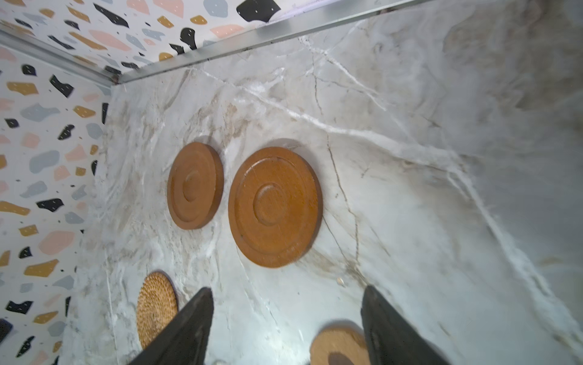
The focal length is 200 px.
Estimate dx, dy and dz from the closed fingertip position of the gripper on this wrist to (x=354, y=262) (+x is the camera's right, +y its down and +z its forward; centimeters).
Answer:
(5.2, 0.9, 6.5)

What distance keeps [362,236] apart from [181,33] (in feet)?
1.27

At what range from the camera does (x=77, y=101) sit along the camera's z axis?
51.5 centimetres

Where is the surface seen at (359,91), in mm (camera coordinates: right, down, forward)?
(62, -71, 175)

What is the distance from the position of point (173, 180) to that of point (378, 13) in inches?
11.90

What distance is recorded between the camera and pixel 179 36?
1.114 ft

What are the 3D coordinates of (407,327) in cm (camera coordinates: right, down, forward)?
(4.1, 4.6, 6.9)

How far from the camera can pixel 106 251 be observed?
16.44 inches

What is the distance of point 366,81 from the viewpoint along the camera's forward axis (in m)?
0.17

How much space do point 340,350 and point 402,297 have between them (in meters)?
0.06

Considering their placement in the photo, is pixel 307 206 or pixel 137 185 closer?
pixel 307 206

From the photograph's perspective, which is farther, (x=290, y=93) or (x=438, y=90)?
(x=290, y=93)

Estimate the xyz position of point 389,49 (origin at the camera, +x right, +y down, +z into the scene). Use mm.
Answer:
(83, -99, 166)

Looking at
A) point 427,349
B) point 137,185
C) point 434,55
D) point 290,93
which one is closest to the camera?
point 427,349

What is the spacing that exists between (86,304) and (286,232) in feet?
1.77

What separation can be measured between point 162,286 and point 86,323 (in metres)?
0.32

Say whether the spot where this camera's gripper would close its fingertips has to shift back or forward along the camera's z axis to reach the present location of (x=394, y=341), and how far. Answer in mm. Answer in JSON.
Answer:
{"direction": "back", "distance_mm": 28}

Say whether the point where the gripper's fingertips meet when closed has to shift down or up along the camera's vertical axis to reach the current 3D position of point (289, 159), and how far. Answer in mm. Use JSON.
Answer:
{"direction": "up", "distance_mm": 70}

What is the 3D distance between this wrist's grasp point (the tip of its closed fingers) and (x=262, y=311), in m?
0.13

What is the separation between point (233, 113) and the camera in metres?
0.26

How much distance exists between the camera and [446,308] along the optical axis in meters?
0.13

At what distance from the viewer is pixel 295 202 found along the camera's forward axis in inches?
7.29

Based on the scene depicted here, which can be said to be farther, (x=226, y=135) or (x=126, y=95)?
(x=126, y=95)

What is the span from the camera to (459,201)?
0.13m

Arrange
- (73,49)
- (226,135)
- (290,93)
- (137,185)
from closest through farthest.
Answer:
(290,93) < (226,135) < (137,185) < (73,49)

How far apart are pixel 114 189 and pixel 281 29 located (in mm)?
443

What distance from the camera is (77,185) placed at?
1.760 ft
